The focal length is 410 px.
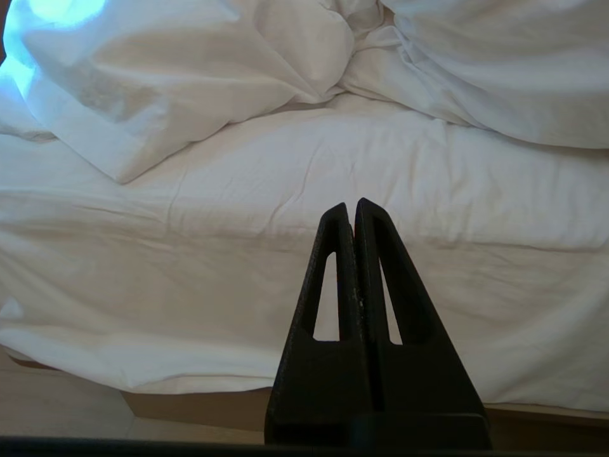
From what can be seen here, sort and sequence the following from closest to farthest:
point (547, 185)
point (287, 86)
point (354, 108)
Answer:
point (547, 185), point (287, 86), point (354, 108)

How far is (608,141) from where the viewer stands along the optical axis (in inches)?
15.46

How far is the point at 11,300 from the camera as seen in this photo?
1.828 feet

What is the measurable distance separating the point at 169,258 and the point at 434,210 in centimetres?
28.5

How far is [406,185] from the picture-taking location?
0.41m

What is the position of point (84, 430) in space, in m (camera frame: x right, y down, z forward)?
(-0.427, 0.392, 0.805)

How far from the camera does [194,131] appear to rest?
1.501 ft

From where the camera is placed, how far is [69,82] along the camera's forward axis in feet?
1.58

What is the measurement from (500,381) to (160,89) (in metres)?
0.48

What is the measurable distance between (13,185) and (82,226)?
10.1 centimetres

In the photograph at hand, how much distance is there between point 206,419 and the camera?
745mm

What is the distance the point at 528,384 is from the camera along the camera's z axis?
450 mm

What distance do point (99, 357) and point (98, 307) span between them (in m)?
0.07

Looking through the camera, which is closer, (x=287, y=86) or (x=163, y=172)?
(x=163, y=172)

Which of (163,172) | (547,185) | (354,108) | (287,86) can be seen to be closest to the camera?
(547,185)

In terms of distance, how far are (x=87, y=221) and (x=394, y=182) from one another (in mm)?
332

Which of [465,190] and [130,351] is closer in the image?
[465,190]

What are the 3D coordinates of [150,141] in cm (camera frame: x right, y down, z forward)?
(-16.1, -9.1, 43.9)

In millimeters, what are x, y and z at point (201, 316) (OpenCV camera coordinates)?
(-125, 107, 505)

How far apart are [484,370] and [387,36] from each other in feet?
1.39

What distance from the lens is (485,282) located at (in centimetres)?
40.4

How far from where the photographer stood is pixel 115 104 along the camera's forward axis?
17.72 inches

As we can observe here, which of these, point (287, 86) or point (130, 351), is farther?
point (130, 351)
